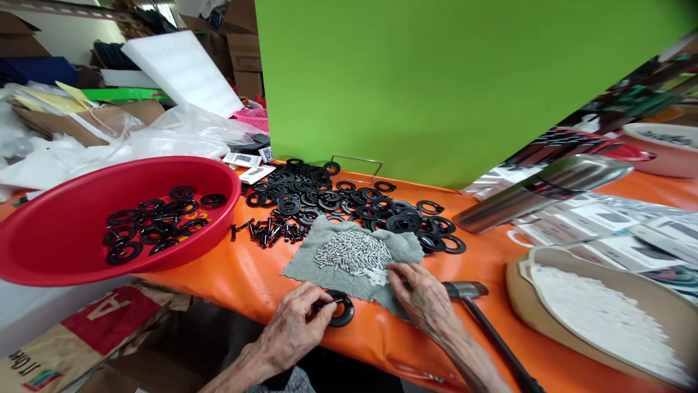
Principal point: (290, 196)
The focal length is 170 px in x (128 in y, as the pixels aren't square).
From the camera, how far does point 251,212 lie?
1.426ft

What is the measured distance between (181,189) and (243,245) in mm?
285

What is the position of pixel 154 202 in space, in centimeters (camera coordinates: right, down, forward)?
(-35.9, 2.0, 44.9)

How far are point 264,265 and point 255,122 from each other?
0.708 m

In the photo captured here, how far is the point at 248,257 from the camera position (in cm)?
34.1

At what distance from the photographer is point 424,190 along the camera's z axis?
1.670 feet

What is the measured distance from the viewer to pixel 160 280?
0.318m

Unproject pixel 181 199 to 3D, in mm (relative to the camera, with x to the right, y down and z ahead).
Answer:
(-289, 12, 450)

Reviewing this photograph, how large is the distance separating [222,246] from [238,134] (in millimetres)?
549

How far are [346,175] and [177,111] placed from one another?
575mm

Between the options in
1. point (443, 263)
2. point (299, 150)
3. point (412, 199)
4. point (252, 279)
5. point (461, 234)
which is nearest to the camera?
point (252, 279)

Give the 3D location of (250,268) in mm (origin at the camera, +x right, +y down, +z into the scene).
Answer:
(-77, 181, 324)

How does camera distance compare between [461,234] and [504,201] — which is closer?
[504,201]

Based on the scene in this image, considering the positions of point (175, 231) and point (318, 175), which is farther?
point (318, 175)

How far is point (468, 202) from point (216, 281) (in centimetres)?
68.6

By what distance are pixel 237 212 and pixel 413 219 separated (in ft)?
1.358

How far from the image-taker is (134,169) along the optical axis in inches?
15.27

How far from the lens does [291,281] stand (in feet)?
1.006

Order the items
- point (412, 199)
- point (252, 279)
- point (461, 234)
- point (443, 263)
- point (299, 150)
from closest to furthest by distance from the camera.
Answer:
1. point (252, 279)
2. point (443, 263)
3. point (461, 234)
4. point (412, 199)
5. point (299, 150)

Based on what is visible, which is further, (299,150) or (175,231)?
(299,150)

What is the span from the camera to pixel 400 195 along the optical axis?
1.584 feet

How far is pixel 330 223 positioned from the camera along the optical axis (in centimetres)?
37.3

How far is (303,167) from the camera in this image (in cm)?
54.6
